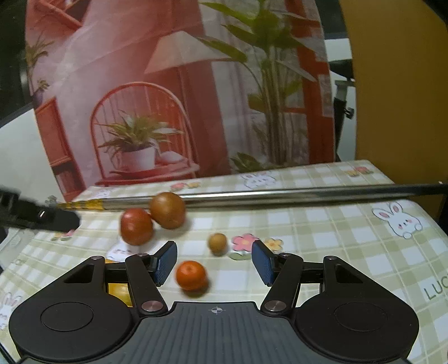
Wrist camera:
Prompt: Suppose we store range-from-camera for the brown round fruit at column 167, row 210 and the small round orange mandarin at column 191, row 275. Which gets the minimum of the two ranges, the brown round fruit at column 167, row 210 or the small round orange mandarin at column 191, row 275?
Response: the small round orange mandarin

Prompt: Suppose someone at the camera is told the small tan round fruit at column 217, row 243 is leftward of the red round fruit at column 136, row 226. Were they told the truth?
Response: no

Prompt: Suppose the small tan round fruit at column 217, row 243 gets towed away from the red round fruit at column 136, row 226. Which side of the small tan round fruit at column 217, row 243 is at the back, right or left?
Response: left

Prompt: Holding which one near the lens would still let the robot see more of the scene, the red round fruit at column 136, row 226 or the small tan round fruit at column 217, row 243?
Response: the small tan round fruit

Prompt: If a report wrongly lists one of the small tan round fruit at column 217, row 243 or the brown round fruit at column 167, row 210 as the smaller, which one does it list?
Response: the brown round fruit

